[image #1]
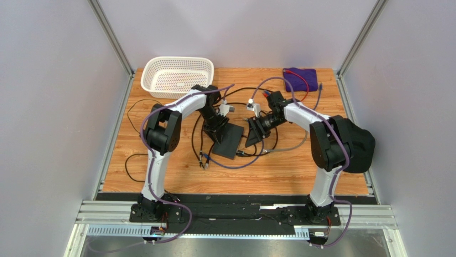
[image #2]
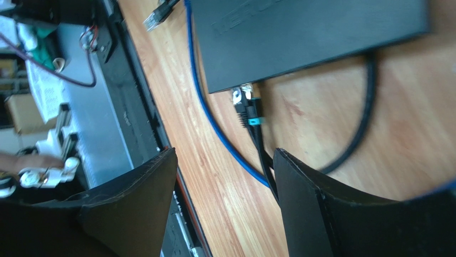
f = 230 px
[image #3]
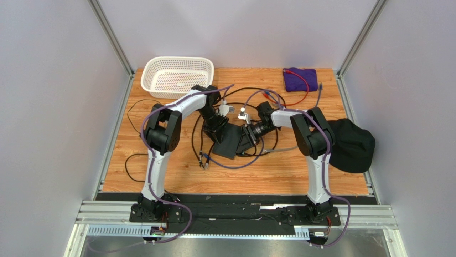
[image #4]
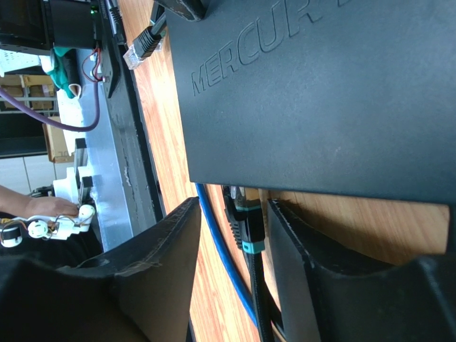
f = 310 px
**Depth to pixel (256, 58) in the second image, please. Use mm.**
~164 millimeters

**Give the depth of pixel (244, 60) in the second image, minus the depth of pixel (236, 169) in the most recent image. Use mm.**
49 millimeters

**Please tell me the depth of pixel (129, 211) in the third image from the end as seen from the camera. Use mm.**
~80 millimeters

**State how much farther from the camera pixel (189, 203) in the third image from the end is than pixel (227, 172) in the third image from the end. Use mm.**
~83 millimeters

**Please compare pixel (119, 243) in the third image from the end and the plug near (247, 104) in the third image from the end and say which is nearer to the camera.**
pixel (119, 243) in the third image from the end

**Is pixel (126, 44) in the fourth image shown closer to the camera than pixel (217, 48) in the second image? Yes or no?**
no

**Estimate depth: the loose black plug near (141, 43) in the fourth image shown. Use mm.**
~214 millimeters

